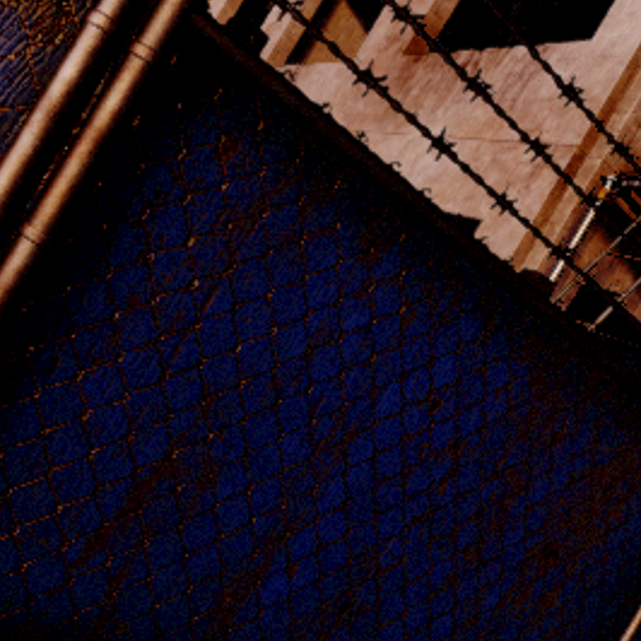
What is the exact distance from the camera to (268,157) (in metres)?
1.39

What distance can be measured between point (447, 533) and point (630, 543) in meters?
0.69

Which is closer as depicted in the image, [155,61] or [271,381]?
[155,61]

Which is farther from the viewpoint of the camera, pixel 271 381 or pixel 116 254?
pixel 271 381

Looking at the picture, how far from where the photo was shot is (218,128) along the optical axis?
1.33 metres

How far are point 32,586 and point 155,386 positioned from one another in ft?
1.40

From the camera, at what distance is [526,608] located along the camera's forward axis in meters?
2.05

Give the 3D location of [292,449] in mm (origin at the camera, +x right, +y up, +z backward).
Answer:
(-59, -266, -1566)

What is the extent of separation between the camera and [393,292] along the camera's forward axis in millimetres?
1591

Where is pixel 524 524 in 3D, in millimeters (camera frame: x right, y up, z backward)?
(513, -519, -1963)

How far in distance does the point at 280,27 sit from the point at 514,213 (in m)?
12.2

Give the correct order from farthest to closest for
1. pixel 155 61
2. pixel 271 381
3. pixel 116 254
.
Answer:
pixel 271 381, pixel 116 254, pixel 155 61

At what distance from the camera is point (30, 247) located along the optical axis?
1150mm

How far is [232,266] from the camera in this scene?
4.59ft

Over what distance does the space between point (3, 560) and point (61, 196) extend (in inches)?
25.8

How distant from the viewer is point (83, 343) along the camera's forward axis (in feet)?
4.27

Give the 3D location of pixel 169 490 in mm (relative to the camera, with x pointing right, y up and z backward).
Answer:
(-290, -327, -1453)

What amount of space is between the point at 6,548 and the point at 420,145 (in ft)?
23.7

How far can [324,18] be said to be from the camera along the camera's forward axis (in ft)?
44.0

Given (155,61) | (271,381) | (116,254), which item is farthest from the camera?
(271,381)

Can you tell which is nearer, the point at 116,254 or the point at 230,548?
the point at 116,254

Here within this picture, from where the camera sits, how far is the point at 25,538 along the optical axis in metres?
1.34

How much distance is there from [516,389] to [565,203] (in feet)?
16.0
